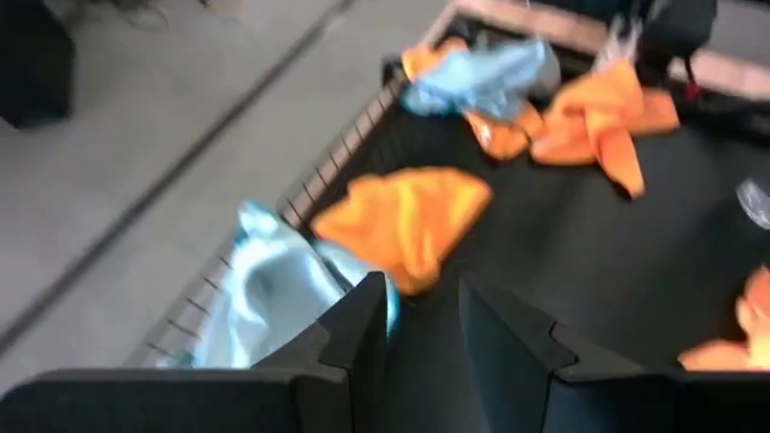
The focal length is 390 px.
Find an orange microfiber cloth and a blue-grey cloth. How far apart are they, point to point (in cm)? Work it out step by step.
Orange microfiber cloth: at (407, 212), depth: about 54.8 cm
Blue-grey cloth: at (485, 79), depth: about 63.9 cm
Offset in the image plane: about 25.7 cm
Depth offset = 63.9 - 54.8 = 9.1 cm
Straight-line distance = sqrt(offset in the image plane^2 + depth offset^2) = sqrt(25.7^2 + 9.1^2) = 27.3 cm
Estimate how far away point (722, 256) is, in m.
0.549
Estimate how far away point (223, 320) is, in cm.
43.2
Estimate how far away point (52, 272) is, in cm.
153.7
